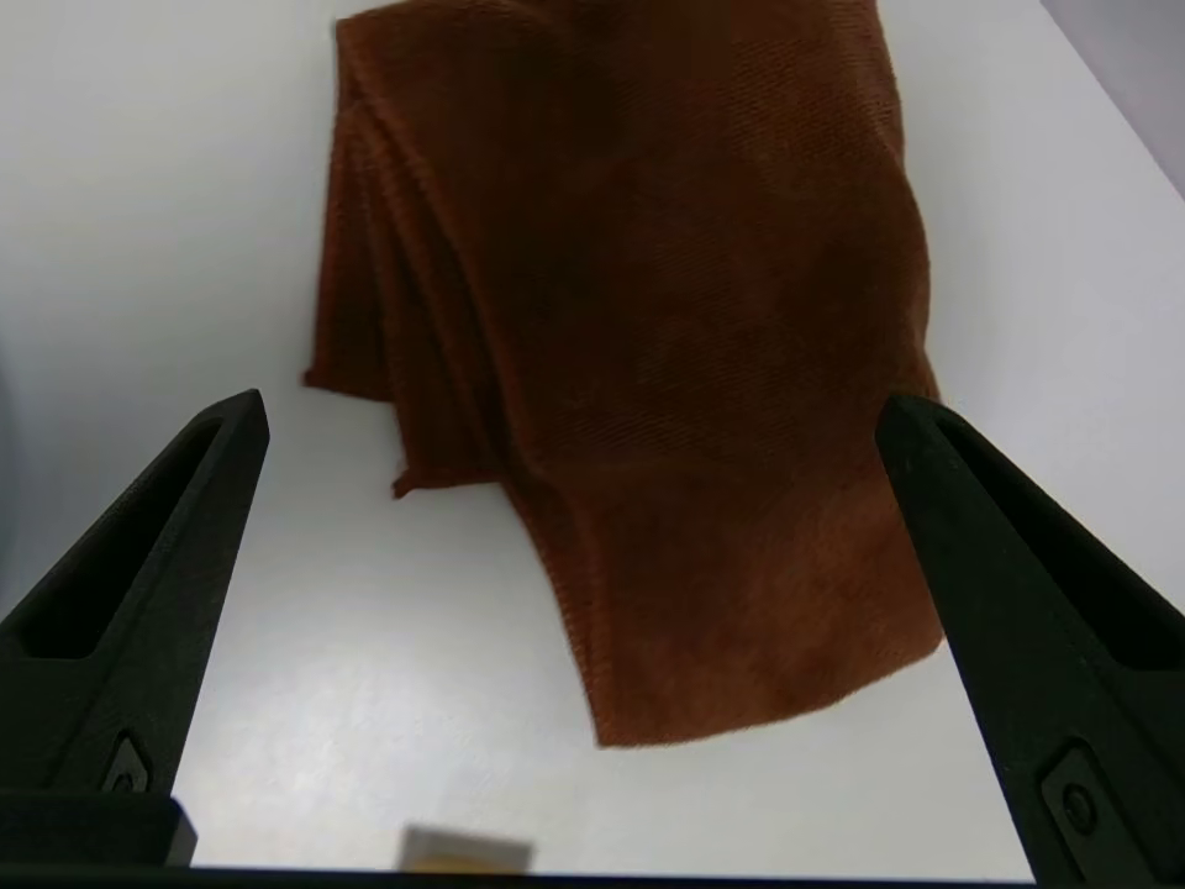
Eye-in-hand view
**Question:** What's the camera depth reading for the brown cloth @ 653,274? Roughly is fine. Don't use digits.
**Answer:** One hundred ninety-four millimetres

